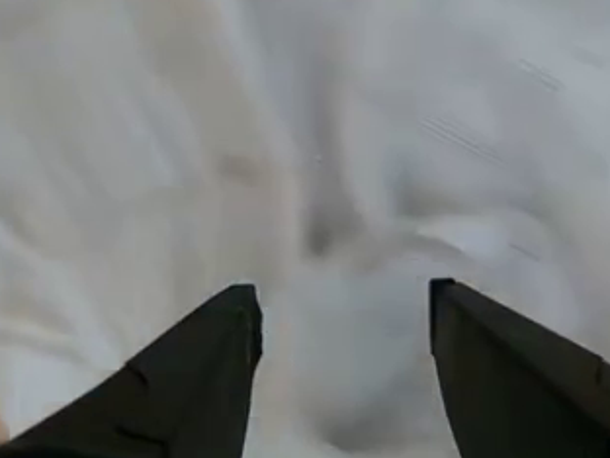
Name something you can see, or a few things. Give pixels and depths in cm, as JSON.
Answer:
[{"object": "white cloth", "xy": [448, 89], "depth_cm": 16.2}]

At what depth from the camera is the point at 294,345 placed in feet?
0.575

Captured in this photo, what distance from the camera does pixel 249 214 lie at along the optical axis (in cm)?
17.6

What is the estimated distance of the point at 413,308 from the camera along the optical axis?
0.170 meters

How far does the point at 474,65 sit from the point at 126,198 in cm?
10.1

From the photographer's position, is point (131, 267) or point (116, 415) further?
point (131, 267)

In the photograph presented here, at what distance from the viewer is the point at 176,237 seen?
18.2 cm

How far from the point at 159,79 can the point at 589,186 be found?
0.400 feet

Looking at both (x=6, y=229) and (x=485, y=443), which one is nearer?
(x=485, y=443)

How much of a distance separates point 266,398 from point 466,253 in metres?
0.067

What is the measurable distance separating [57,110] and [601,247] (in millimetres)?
159

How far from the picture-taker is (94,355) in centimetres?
19.6

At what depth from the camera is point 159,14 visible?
155 millimetres

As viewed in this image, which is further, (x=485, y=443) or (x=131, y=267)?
(x=131, y=267)

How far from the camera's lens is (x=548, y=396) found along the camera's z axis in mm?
67

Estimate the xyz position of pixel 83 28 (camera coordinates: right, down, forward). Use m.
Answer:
(-0.057, -0.051, 0.158)

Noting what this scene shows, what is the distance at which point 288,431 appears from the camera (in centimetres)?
18.0

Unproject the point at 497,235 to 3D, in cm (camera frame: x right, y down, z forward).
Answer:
(5.2, 0.2, 17.3)
